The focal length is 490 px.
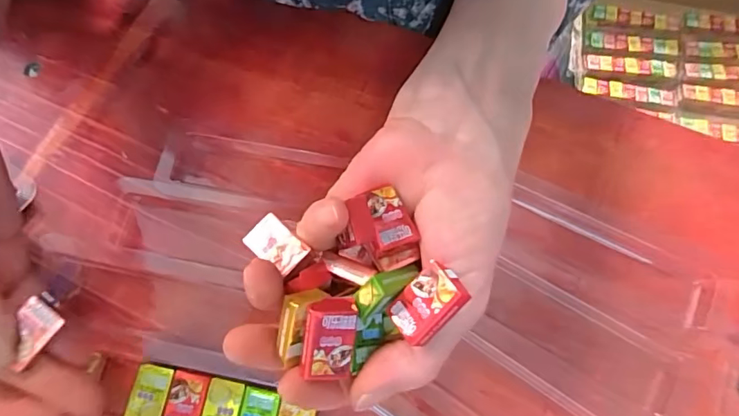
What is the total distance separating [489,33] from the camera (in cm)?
21.4

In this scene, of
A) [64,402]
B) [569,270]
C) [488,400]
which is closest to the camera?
[64,402]

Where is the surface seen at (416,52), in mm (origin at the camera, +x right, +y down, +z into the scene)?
(29, -96, 307)

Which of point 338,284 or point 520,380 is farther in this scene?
point 520,380

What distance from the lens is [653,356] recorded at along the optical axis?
246 mm

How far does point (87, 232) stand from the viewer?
0.25m

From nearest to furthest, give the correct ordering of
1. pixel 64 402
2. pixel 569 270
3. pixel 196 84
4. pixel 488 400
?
pixel 64 402, pixel 488 400, pixel 569 270, pixel 196 84

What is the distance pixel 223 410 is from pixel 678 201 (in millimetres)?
258

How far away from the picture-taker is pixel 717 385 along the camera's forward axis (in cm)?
24.2

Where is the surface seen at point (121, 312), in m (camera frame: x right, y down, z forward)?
(-0.123, 0.051, 0.238)

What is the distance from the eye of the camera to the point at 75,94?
283mm

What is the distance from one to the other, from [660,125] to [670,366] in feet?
0.44

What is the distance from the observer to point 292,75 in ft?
0.96

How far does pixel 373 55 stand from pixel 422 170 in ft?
0.48

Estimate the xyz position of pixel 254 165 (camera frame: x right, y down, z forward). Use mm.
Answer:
(-64, -24, 271)

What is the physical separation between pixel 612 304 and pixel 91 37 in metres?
0.34

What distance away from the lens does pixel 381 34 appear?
0.31 m

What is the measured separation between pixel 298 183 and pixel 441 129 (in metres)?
0.10

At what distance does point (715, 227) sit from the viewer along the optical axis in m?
0.27

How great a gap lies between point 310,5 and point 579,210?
0.20 meters

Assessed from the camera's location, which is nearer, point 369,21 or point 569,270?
point 569,270

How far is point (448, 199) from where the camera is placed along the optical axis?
0.18 m

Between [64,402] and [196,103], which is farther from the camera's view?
[196,103]
